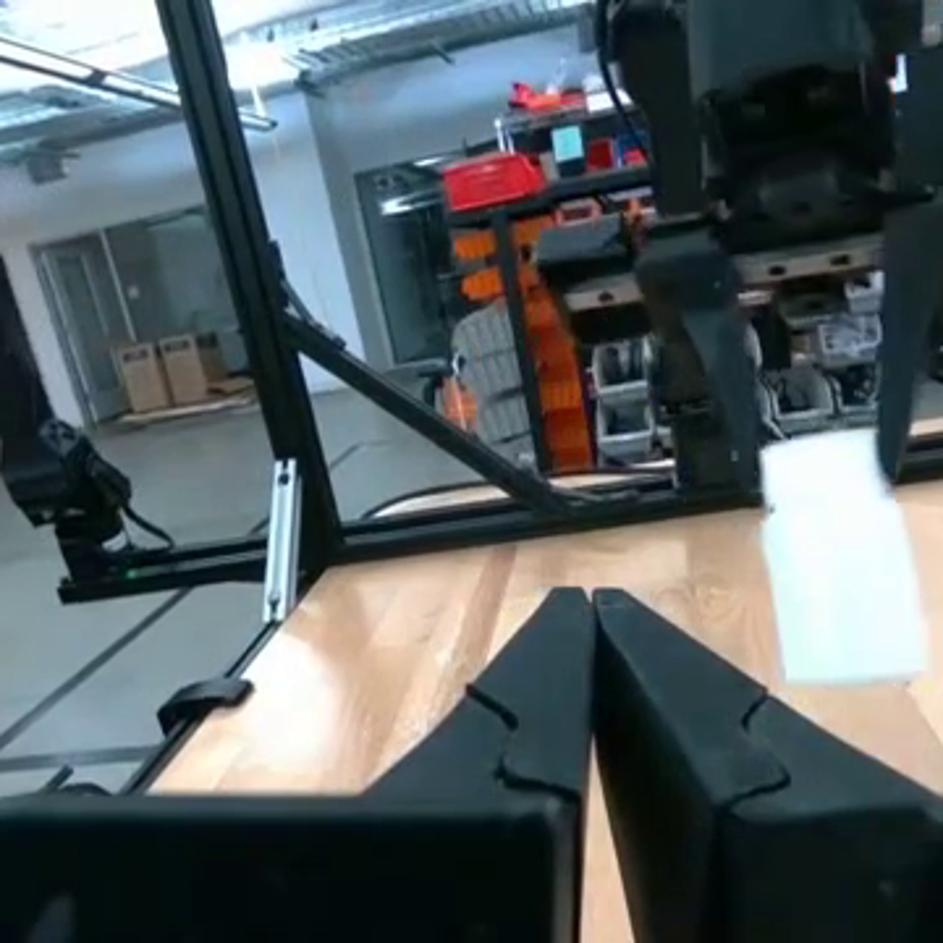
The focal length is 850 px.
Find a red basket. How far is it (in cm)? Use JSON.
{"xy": [488, 182], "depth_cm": 235.8}
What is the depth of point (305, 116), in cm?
477.2
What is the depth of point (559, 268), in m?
0.298
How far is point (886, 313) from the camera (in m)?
0.256
